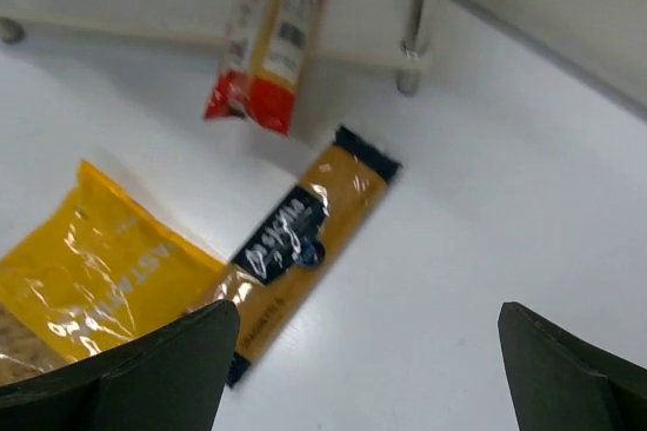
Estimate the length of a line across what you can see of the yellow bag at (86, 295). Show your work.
Actual span ≈ 14.0 cm
Edges: (47, 343), (152, 217)
Span in the image = √((152 - 47)² + (343 - 217)²) = 164 px
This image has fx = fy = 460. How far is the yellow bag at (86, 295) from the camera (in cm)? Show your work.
Distance = focal length · actual span / span in the image = 460 · 14.0 / 164 = 39.3 cm
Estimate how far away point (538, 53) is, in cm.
56.9
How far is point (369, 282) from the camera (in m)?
0.475
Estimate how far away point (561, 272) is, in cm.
49.3
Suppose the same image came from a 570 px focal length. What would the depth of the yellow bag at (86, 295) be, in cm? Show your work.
Distance = focal length · actual span / span in the image = 570 · 14.0 / 164 = 48.7 cm
